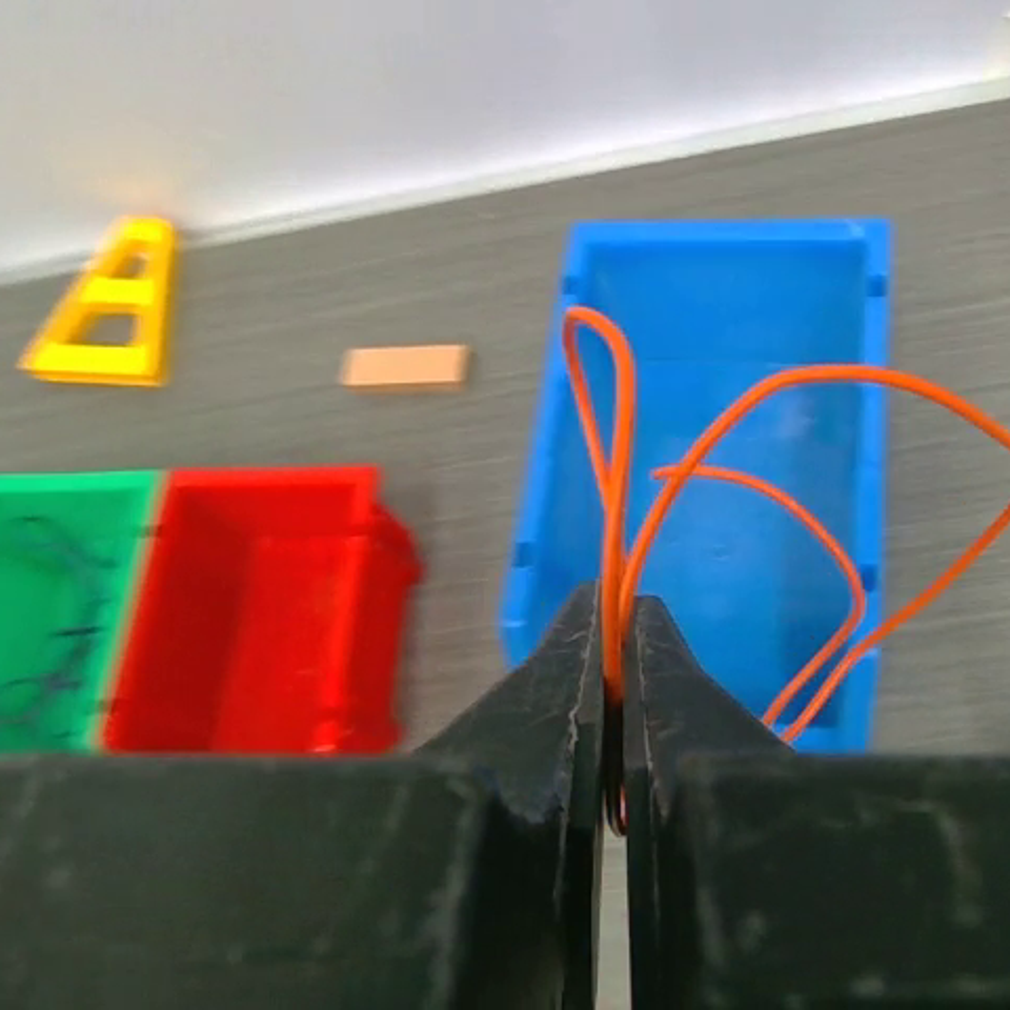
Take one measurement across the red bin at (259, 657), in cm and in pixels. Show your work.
Physical size ≈ 12.9 cm
Edge pixels: (135, 610), (405, 610)
Size in the image = 405 - 135 = 270 px
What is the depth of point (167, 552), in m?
0.46
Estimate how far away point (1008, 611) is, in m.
0.45
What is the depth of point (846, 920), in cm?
3.1
